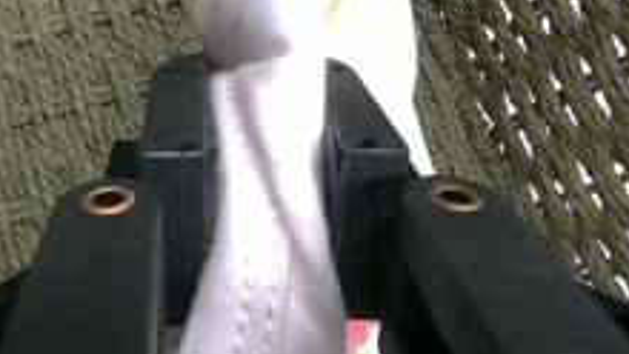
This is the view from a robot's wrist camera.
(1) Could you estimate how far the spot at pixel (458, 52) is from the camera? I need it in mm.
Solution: 216 mm
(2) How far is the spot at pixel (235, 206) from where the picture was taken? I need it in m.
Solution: 0.088 m
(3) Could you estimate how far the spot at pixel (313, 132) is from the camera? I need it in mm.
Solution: 94 mm
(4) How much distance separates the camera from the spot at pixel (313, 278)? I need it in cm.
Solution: 8.8 cm
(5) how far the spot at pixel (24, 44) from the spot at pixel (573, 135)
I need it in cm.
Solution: 15.9 cm
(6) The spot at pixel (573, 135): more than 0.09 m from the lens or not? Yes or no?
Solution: yes
